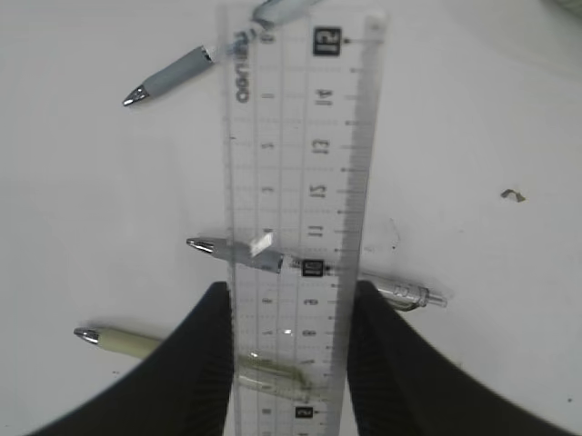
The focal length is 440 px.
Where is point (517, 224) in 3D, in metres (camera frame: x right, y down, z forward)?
(0.128, 0.014, 0.255)

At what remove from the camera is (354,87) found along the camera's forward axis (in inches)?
3.58

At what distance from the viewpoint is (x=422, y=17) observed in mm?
255

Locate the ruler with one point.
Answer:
(296, 163)

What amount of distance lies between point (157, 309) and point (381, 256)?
0.441 feet

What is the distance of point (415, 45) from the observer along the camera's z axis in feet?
0.838

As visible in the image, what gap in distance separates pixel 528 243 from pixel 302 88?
0.708 feet

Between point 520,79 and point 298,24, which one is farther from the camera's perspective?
point 520,79

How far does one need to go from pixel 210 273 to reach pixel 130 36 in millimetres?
146

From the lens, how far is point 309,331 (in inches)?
4.54

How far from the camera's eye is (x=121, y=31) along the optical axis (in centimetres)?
26.2

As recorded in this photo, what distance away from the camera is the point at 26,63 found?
0.869 feet

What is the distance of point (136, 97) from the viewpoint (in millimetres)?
254

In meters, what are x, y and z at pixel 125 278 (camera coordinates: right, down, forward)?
(-0.098, 0.046, 0.264)

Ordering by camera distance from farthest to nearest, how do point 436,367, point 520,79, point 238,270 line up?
point 520,79, point 238,270, point 436,367

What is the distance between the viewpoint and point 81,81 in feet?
0.865

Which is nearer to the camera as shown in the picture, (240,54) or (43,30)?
(240,54)

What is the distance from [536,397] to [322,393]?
19.2 centimetres
